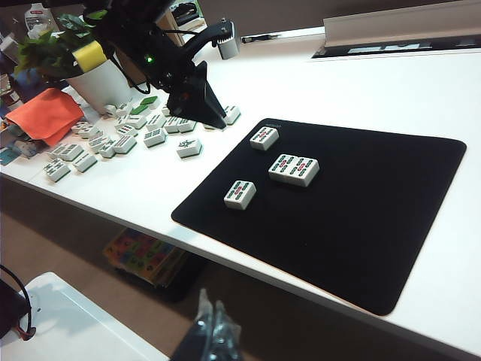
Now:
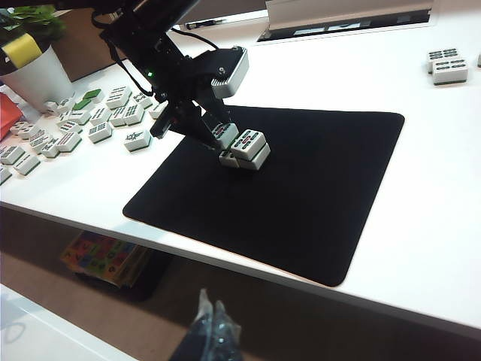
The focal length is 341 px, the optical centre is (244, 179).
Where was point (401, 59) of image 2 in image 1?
[464, 84]
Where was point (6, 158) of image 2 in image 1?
[66, 155]
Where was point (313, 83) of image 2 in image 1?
[367, 103]
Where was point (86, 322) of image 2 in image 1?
[120, 316]
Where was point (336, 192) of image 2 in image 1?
[387, 217]
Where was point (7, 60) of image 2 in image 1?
[75, 64]
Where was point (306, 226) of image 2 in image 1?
[353, 250]
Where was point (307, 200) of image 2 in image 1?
[356, 223]
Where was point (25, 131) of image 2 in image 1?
[85, 131]
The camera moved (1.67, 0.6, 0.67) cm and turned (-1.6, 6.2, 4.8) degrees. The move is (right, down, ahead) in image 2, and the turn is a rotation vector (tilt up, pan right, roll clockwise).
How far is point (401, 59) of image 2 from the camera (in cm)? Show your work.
Same point in image 1: (464, 84)
Lens distortion: small
Corrected for the turn = (464, 84) rotated by (1.6, -6.2, -4.8) degrees = (408, 64)
Shift in x = 408 - 401 = 7 px, too small to triangulate
Depth: about 59.6 cm
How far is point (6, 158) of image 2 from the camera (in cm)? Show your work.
Same point in image 1: (66, 155)
Lens distortion: small
Corrected for the turn = (66, 155) rotated by (1.6, -6.2, -4.8) degrees = (14, 161)
Shift in x = 14 - 6 = 8 px, too small to triangulate
Depth: about 80.4 cm
